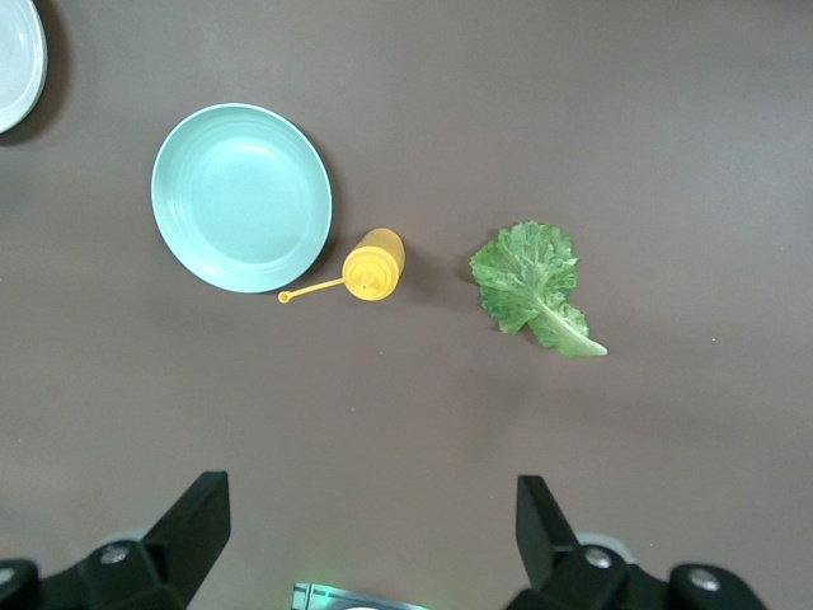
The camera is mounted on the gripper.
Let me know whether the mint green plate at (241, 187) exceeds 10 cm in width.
yes
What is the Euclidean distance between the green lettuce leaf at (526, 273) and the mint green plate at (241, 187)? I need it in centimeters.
32.5 cm
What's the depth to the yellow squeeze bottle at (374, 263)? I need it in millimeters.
409 mm
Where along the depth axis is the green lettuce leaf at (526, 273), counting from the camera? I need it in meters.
0.530 m
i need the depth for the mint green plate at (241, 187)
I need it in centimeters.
53.9 cm
